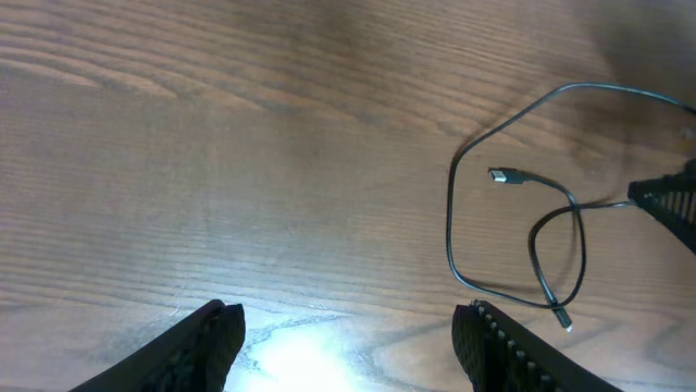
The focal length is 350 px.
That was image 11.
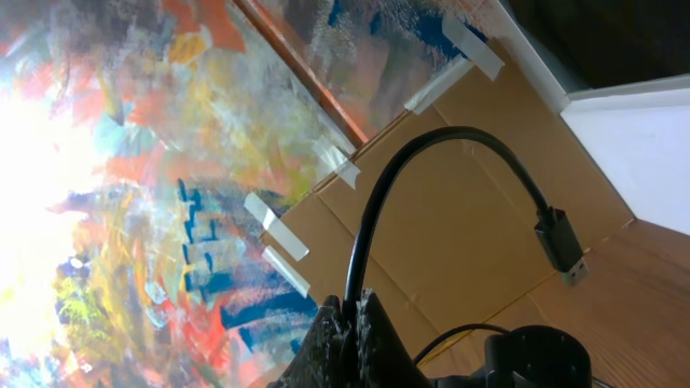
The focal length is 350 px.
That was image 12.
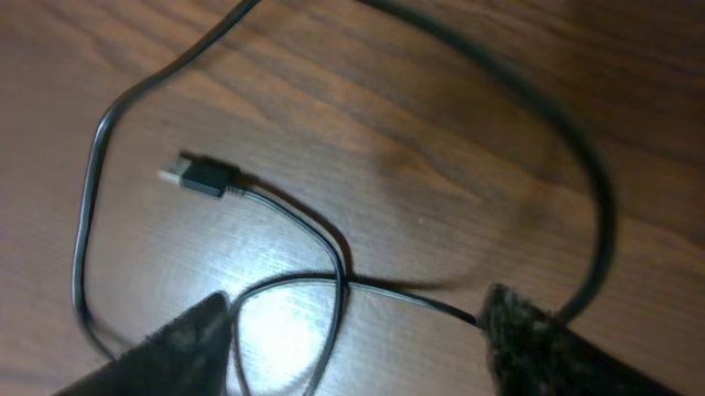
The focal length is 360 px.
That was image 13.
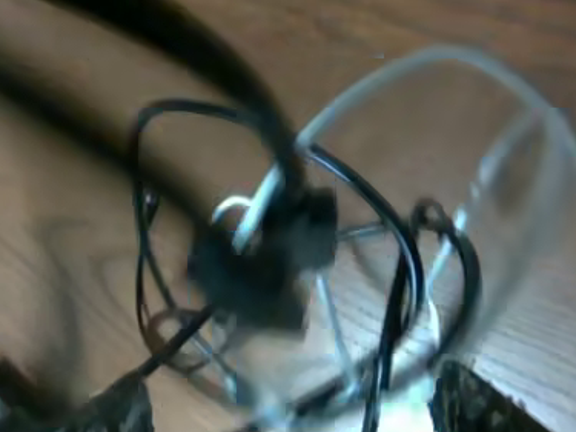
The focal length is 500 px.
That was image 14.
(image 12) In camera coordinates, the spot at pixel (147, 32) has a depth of 90.6 cm.
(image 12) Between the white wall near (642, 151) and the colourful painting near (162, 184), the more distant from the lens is the colourful painting.
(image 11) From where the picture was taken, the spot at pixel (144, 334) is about 29.3 cm away.
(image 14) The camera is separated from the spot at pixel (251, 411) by 34.5 cm.
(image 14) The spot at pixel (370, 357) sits 29.7 cm from the camera.
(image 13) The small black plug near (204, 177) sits 18.1 cm from the camera.
